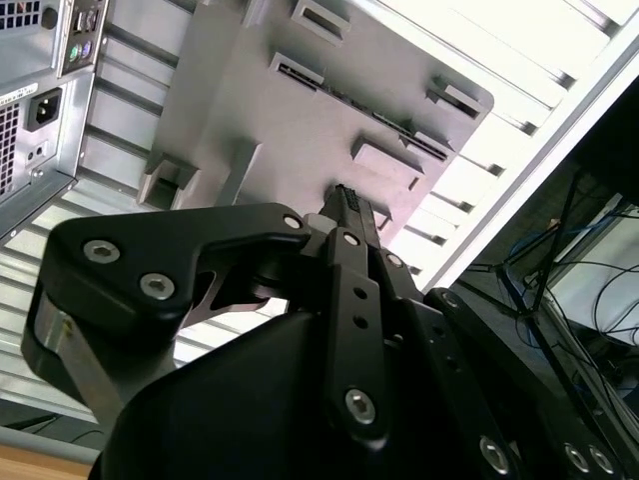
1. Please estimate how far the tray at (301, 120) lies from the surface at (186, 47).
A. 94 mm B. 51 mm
A
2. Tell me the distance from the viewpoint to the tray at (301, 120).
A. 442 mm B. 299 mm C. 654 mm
B
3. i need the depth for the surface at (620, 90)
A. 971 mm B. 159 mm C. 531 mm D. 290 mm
D
